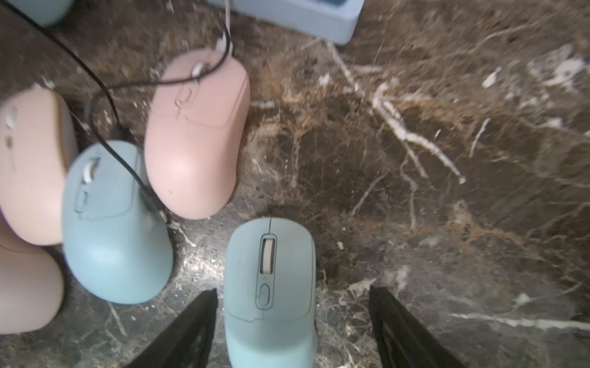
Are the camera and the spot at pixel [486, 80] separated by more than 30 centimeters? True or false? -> False.
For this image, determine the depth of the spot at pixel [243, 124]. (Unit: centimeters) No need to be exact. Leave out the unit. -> 15
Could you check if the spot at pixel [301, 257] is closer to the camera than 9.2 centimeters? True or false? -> False.
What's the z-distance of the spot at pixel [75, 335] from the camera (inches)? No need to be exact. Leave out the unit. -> 6
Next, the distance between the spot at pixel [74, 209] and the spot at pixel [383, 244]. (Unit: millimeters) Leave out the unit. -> 202
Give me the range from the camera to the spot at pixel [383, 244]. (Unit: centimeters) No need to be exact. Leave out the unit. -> 15
